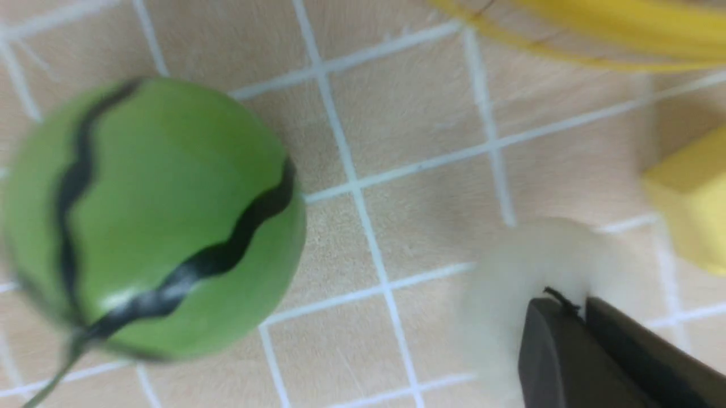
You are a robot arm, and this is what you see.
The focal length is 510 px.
Could you figure out which of the surface at (122,381) and the surface at (11,47) is farther away?
=> The surface at (122,381)
camera to the surface at (603,117) distance pls
=> Approximately 170 mm
Camera distance of the surface at (406,148)?
=> Approximately 176 mm
What's the range from the camera to the surface at (123,105)?
=> Approximately 115 mm
What's the depth of the surface at (136,207) in this frame?
=> Approximately 111 mm
